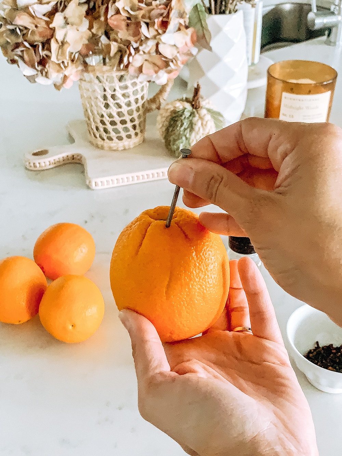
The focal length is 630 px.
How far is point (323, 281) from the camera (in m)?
0.508
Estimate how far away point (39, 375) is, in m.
0.595
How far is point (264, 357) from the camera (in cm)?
57.7
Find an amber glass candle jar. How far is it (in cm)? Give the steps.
Pixel: (299, 91)
Opposite edges: (266, 95), (334, 86)
Size in pixels = √((334 − 266)² + (95 − 86)²) = 69 px
True size ≈ 8.7 cm
Depth = focal length × true size / size in pixels = 630 × 8.7 / 69 = 79.4 cm
